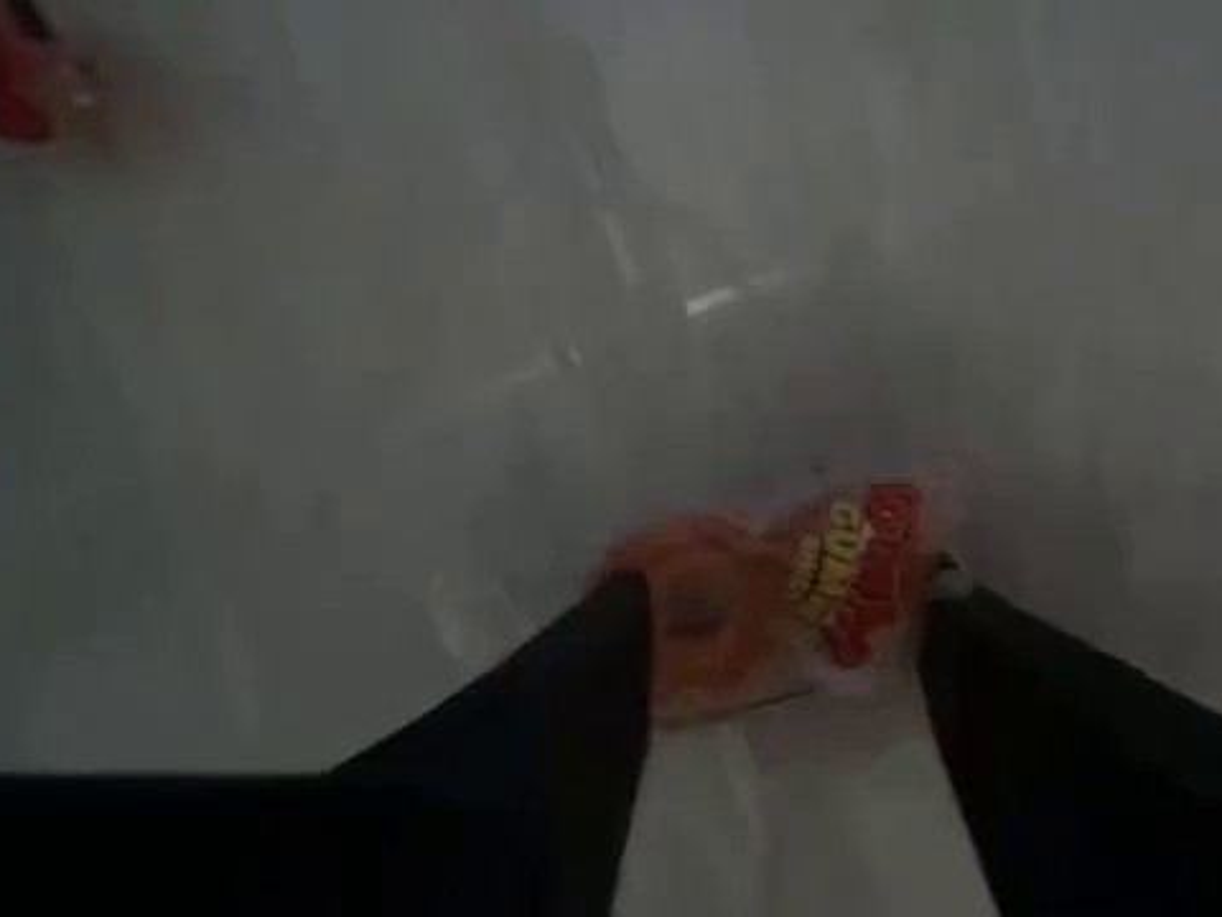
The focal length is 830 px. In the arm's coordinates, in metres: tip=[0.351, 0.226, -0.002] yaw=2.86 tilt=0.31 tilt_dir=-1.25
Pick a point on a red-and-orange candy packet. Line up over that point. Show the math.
Red-and-orange candy packet: at (782, 599)
Spot straight below the gripper: (792, 602)
Gap right in the picture ≈ 0.000 m
Gap up in the picture ≈ 0.004 m
Picture right, in the arm's axes = (cos(yaw), sin(yaw)) = (cos(2.86), sin(2.86)) = (-0.961, 0.278)
Picture up, in the arm's axes = (-sin(yaw), cos(yaw)) = (-0.278, -0.961)
Move = gap right · picture right + gap up · picture up = 0.000 · (-0.961, 0.278) + 0.004 · (-0.278, -0.961) = (-0.001, -0.004) m
Target = tip + move = (0.351, 0.226) + (-0.001, -0.004) = (0.350, 0.222) m
Length of the move = √((-0.001)² + (-0.004)²) = 0.004 m
Lined up before the move (within 0.02 m)? 0.004 < 0.02, so yes
